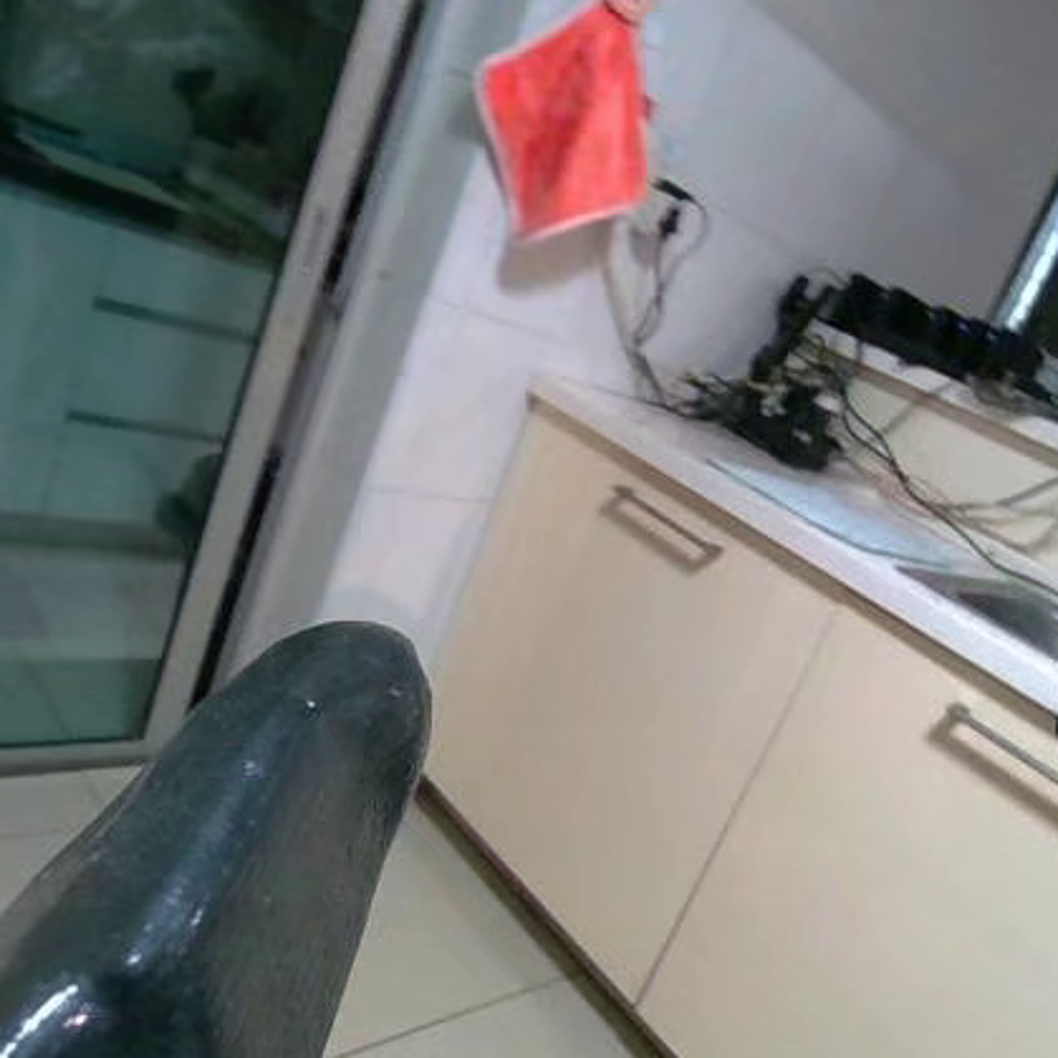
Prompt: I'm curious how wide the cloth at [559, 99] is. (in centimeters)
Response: 18.1

